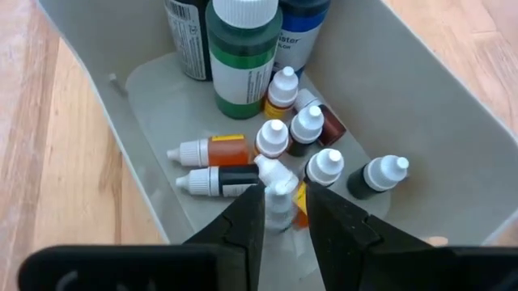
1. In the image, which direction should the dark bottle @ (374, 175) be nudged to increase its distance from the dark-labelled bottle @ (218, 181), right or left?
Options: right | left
right
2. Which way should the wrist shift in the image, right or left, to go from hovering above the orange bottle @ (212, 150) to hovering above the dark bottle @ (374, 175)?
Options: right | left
right
